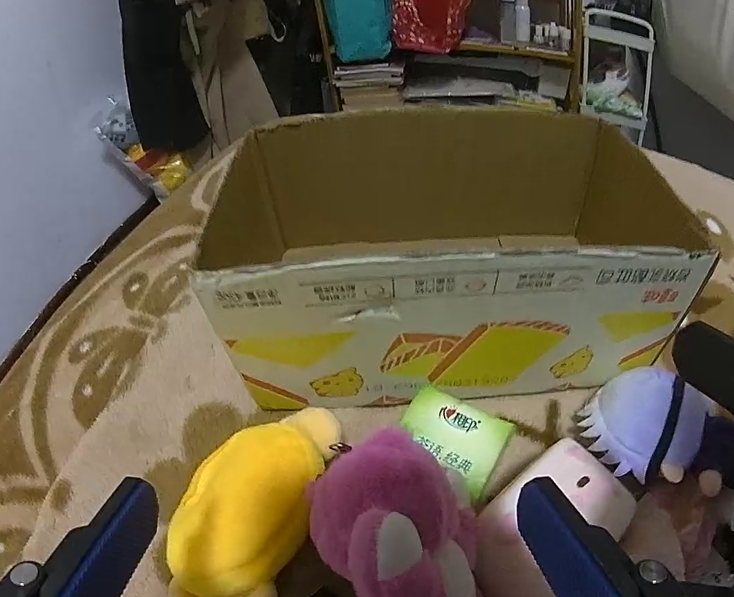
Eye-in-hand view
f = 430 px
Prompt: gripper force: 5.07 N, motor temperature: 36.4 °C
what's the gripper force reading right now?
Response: the gripper force is 5.07 N.

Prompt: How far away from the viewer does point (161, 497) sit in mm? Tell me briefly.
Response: I'd say 200 mm.

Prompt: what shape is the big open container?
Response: it's rectangular.

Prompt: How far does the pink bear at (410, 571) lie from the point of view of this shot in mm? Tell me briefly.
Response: Its depth is about 98 mm.

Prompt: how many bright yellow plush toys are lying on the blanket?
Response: there's one.

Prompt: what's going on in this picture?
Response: a few soft toys and a small green packet are lying on a tan patterned blanket in front of an open cardboard box, with clothes and shelves in the background.

